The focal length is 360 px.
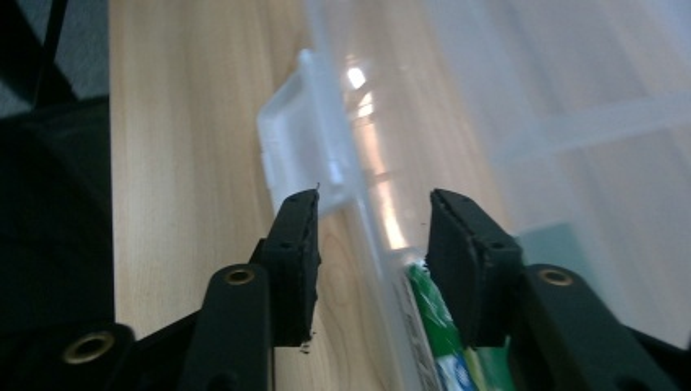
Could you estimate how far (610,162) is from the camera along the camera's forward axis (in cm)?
25.3

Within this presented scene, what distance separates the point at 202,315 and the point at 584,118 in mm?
298

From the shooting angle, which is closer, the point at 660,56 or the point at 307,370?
the point at 307,370

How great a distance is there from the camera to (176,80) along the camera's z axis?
0.25 m

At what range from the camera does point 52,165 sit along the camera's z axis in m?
0.28

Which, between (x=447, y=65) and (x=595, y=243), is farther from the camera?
(x=447, y=65)

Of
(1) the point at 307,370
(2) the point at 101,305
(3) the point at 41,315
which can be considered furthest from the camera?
(2) the point at 101,305

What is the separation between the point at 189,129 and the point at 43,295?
5.55 inches

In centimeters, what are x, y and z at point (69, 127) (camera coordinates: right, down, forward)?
(-24.3, -6.0, 31.0)

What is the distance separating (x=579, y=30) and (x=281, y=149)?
274 mm

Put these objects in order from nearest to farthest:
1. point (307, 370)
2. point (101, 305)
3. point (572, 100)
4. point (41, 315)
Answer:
point (307, 370) < point (41, 315) < point (101, 305) < point (572, 100)

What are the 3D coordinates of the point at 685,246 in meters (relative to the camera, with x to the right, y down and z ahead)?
(0.228, 0.035, 0.236)

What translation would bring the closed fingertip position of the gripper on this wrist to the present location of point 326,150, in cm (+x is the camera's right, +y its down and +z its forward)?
(-1.6, -2.4, 2.3)

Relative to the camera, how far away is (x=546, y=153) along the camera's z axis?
252 millimetres

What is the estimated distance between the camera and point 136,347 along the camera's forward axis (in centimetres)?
5.8

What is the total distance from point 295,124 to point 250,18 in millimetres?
151

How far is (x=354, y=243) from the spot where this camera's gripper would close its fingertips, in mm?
114

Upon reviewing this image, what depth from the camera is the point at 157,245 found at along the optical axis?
216mm

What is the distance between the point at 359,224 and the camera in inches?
8.96

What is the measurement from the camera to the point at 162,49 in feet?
0.85

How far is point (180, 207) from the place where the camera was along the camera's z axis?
22.4cm

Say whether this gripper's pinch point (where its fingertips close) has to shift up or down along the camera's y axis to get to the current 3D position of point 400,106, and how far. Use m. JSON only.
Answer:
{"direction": "up", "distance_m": 0.071}

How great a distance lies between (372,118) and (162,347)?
0.21 meters

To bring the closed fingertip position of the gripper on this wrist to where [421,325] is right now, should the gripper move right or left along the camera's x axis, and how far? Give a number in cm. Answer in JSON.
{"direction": "right", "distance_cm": 2.2}

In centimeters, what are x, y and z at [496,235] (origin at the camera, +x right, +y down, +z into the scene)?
(3.3, 0.9, 7.6)

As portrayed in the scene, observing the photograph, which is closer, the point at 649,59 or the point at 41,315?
the point at 41,315

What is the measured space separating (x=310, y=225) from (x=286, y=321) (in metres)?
0.02
